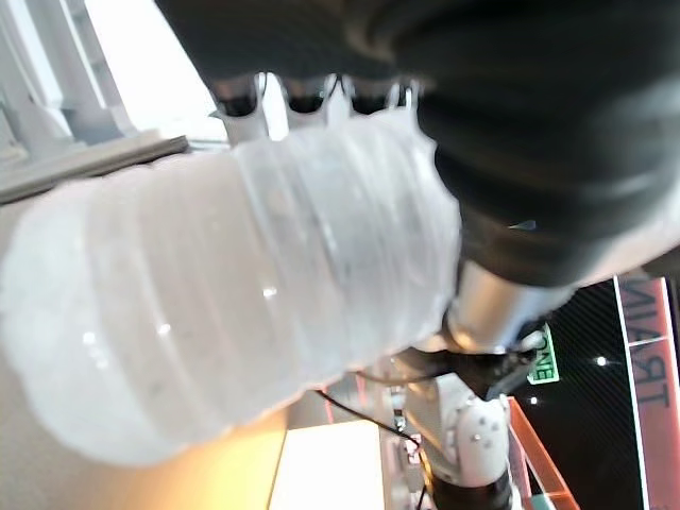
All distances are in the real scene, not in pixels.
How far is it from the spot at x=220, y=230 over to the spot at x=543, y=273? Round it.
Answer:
Approximately 7 cm
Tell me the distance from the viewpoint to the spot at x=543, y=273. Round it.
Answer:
Approximately 7 cm
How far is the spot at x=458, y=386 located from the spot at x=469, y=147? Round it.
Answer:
Approximately 20 cm
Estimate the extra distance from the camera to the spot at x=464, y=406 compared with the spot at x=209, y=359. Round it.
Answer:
Approximately 14 cm
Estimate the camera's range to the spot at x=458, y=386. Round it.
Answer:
Approximately 23 cm
